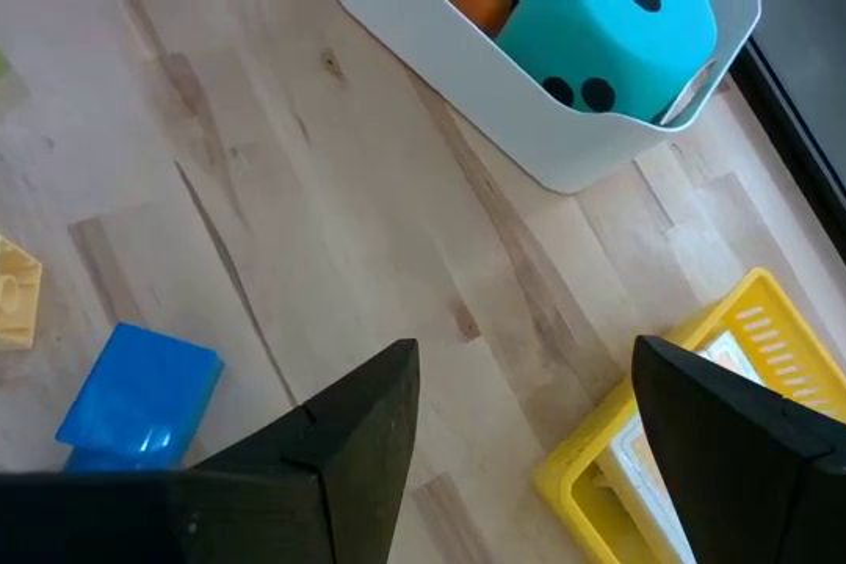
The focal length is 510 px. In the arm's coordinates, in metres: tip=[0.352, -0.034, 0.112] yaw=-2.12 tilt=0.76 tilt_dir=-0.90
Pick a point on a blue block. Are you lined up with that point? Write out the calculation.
Blue block: pixel (132, 423)
Where the gripper would land if lowered vertically: (424, 413)
Offset right in the image ≈ -0.098 m
Offset up in the image ≈ -0.010 m
Image right, in the arm's axes = (cos(yaw), sin(yaw)) = (cos(-2.12), sin(-2.12)) = (-0.522, -0.853)
Image up, in the arm's axes = (-sin(yaw), cos(yaw)) = (0.853, -0.522)
Move = offset right × image right + offset up × image up = -0.098 × (-0.522, -0.853) + (-0.010) × (0.853, -0.522) = (0.043, 0.089) m
Target = tip + move = (0.352, -0.034) + (0.043, 0.089) = (0.395, 0.055) m
Distance to move = √(0.043² + 0.089²) = 0.099 m
Lined up (within 0.02 m)? 0.099 ≥ 0.02, so no
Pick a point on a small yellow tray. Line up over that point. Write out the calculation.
Small yellow tray: pixel (754, 312)
Where the gripper would land if lowered vertically: (424, 413)
Offset right in the image ≈ 0.159 m
Offset up in the image ≈ 0.051 m
Image right, in the arm's axes = (cos(yaw), sin(yaw)) = (cos(-2.12), sin(-2.12)) = (-0.522, -0.853)
Image up, in the arm's axes = (-sin(yaw), cos(yaw)) = (0.853, -0.522)
Move = offset right × image right + offset up × image up = 0.159 × (-0.522, -0.853) + 0.051 × (0.853, -0.522) = (-0.039, -0.162) m
Target = tip + move = (0.352, -0.034) + (-0.039, -0.162) = (0.313, -0.196) m
Distance to move = √((-0.039)² + (-0.162)²) = 0.167 m
Lined up before the move (within 0.02 m)? 0.167 ≥ 0.02, so no
